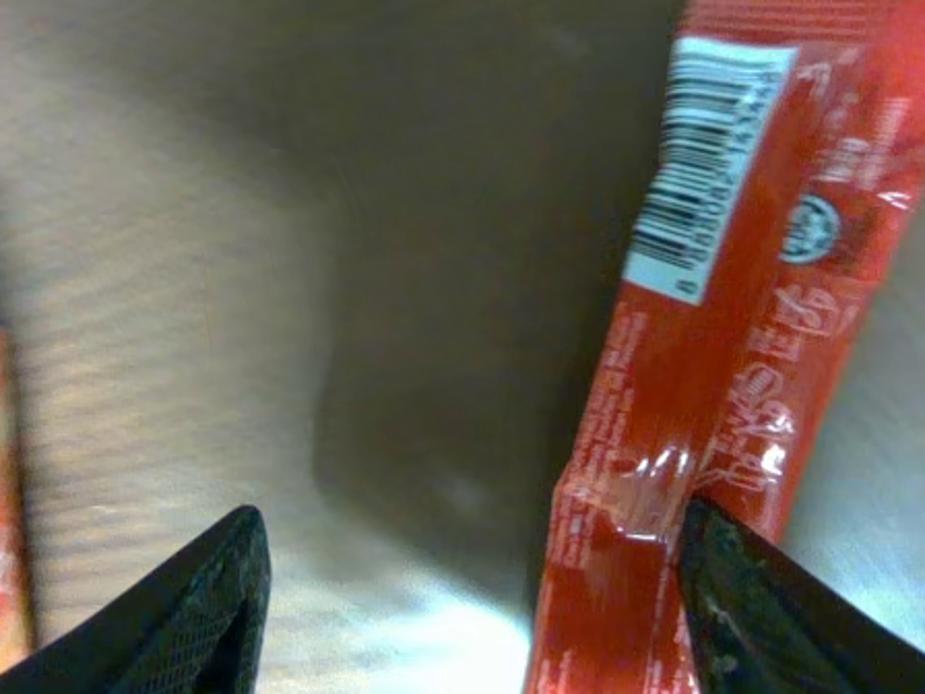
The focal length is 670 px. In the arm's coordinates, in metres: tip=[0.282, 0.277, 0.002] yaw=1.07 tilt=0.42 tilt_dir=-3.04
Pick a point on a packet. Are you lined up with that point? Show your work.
Packet: at (742, 304)
Going straight down, the gripper lands at: (482, 528)
Offset right in the picture ≈ 0.037 m
Offset up in the picture ≈ 0.037 m
Picture right, in the arm's axes = (cos(yaw), sin(yaw)) = (cos(1.07), sin(1.07)) = (0.480, 0.877)
Picture up, in the arm's axes = (-sin(yaw), cos(yaw)) = (-0.877, 0.480)
Move = offset right × picture right + offset up × picture up = 0.037 × (0.480, 0.877) + 0.037 × (-0.877, 0.480) = (-0.015, 0.050) m
Target = tip + move = (0.282, 0.277) + (-0.015, 0.050) = (0.267, 0.327) m
Length of the move = √((-0.015)² + 0.050²) = 0.052 m
Lined up (within 0.02 m)? 0.052 ≥ 0.02, so no
